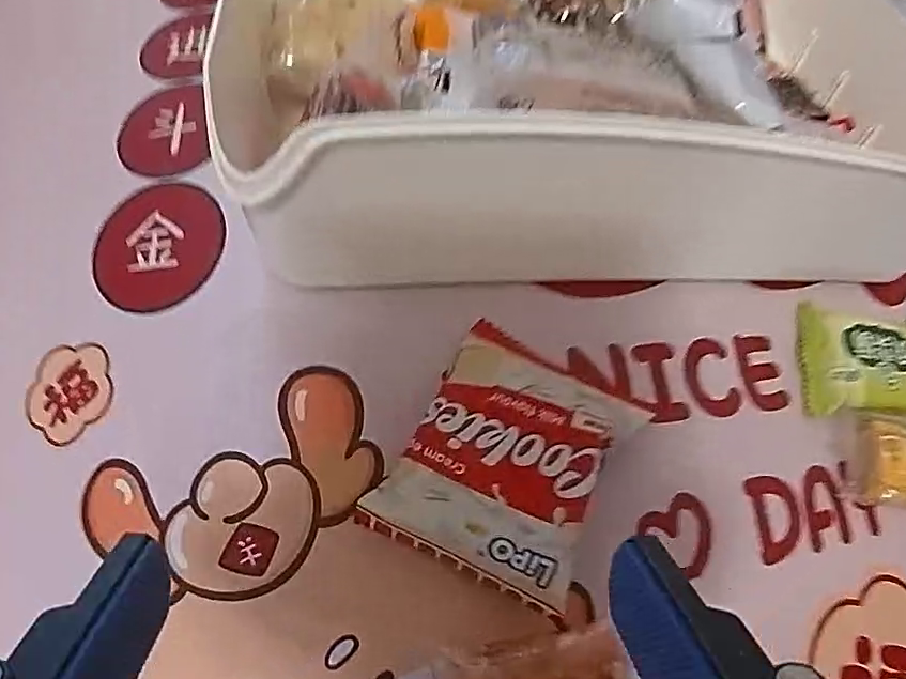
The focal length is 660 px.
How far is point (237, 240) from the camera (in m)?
0.245
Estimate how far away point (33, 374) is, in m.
0.219
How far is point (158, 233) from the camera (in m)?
0.246
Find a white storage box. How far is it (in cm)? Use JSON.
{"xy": [364, 198], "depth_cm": 18.0}
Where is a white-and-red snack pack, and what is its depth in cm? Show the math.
Position in the image: (494, 478)
Endpoints: (420, 420), (589, 501)
Span in pixels = √((589 - 420)² + (501 - 420)²) = 187 px
Actual span ≈ 5.6 cm
Distance from the camera = focal length · actual span / span in pixels = 660 · 5.6 / 187 = 19.8 cm
